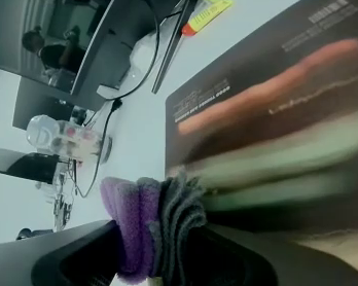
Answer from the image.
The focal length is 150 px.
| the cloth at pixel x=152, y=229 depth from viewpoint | 80 mm. |
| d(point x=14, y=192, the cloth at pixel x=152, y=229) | 2969 mm. |
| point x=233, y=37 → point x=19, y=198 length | 2974 mm. |
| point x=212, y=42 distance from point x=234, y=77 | 72 mm. |
